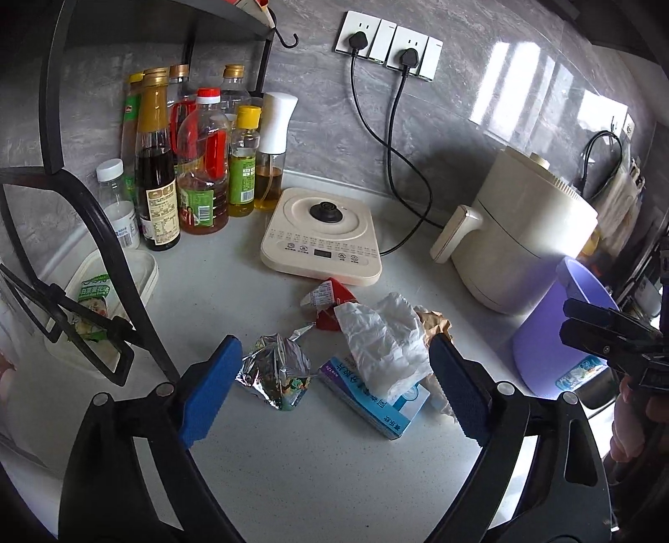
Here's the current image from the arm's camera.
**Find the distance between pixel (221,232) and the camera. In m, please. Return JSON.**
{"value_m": 0.379}

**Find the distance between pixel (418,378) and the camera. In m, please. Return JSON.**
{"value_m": 0.219}

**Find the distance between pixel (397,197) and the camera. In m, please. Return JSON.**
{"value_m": 0.500}

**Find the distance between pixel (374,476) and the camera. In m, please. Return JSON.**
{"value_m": 0.177}

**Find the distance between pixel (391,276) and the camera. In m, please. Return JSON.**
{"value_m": 0.400}

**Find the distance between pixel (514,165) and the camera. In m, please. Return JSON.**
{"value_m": 0.312}

